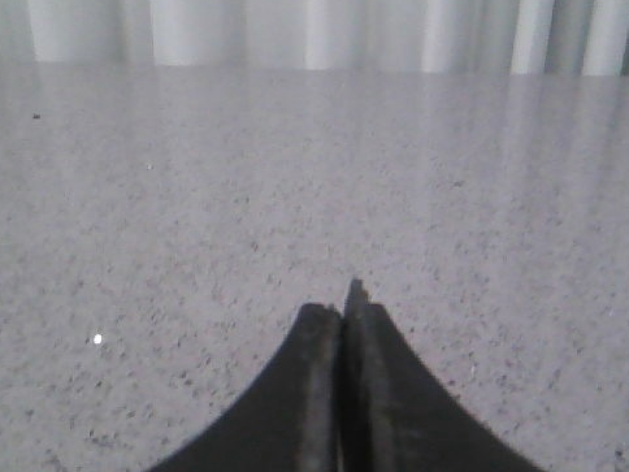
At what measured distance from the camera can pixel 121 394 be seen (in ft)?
0.795

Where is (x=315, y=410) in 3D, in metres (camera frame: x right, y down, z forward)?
(0.000, 0.022, 0.082)

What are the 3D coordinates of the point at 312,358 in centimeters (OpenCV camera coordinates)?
(0.0, 1.8, 9.7)

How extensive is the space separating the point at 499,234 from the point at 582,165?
0.140m

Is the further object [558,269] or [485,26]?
[485,26]

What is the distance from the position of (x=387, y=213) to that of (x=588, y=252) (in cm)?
11.3

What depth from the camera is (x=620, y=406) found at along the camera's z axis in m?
0.234

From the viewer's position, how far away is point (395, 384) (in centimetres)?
8.9

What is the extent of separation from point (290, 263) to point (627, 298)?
0.534ft

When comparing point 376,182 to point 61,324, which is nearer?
point 61,324

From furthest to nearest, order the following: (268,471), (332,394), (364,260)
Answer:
(364,260)
(332,394)
(268,471)

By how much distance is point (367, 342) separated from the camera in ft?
0.332

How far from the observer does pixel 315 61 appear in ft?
2.385

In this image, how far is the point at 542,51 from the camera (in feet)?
2.366

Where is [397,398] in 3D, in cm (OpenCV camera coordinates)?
(1.1, 2.1, 8.4)

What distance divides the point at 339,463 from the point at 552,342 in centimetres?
20.2

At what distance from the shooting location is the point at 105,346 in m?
0.267

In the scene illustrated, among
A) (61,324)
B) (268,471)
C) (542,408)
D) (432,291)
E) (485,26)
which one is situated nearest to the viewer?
(268,471)

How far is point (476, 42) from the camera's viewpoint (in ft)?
2.413

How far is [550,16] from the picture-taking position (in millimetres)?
706

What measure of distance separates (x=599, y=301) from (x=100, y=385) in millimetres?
220

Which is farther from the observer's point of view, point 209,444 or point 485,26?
point 485,26

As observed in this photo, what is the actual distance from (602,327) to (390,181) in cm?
18.2
